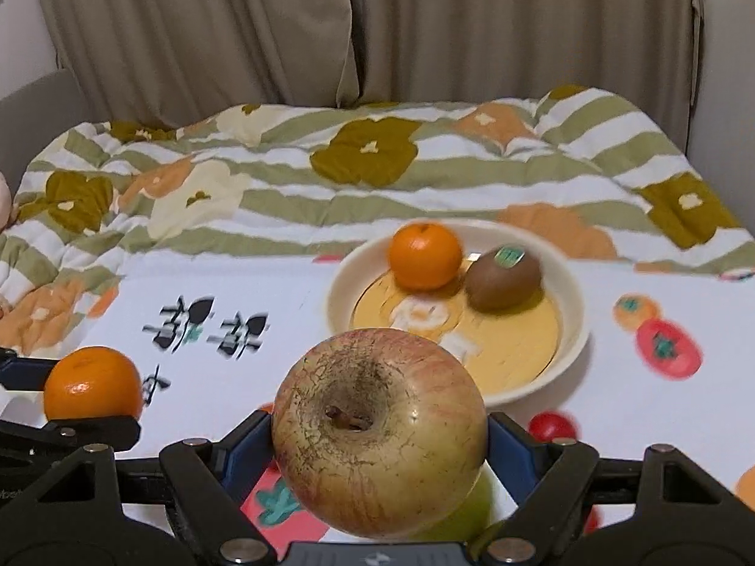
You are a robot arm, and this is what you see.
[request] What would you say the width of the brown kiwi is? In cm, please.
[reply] 6.1 cm
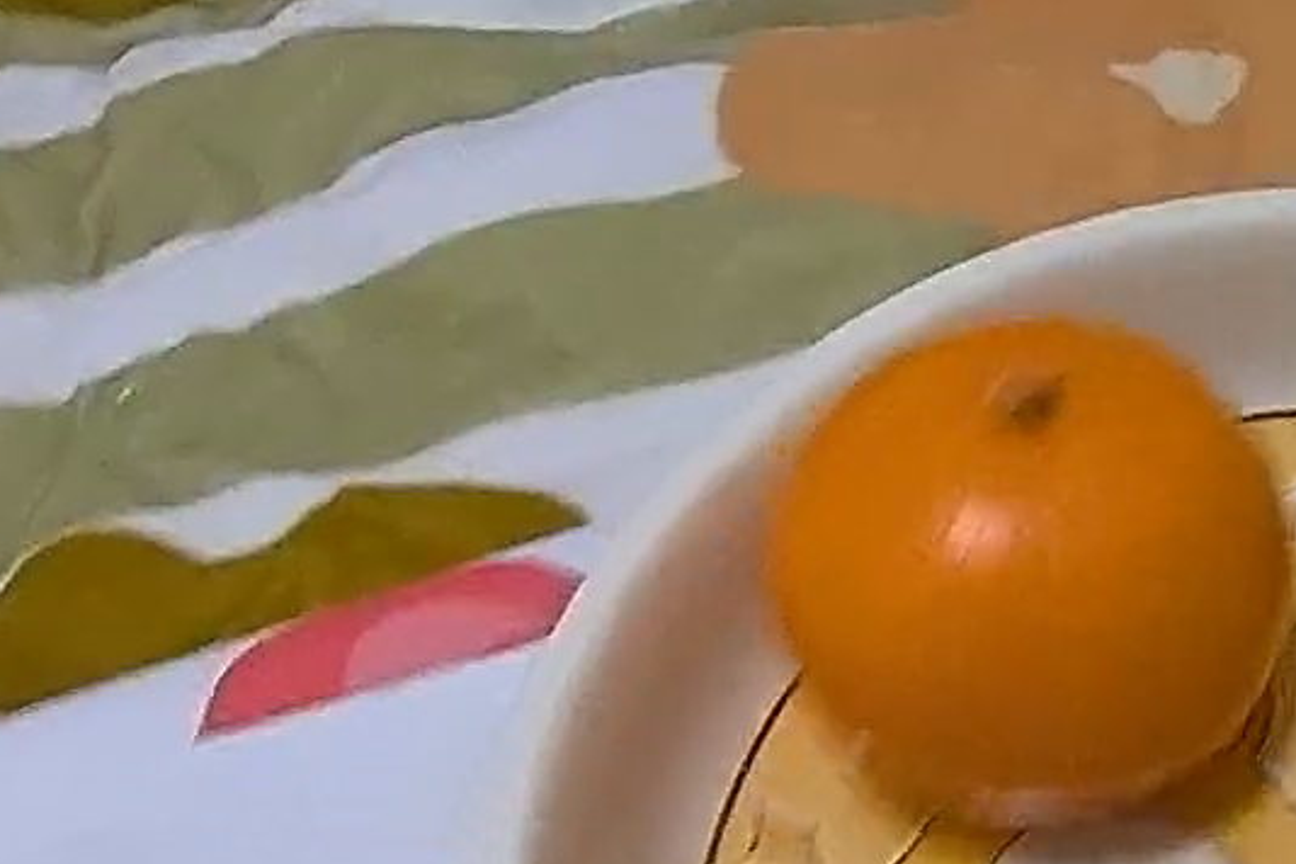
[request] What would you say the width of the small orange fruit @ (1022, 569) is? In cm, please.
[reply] 5.8 cm
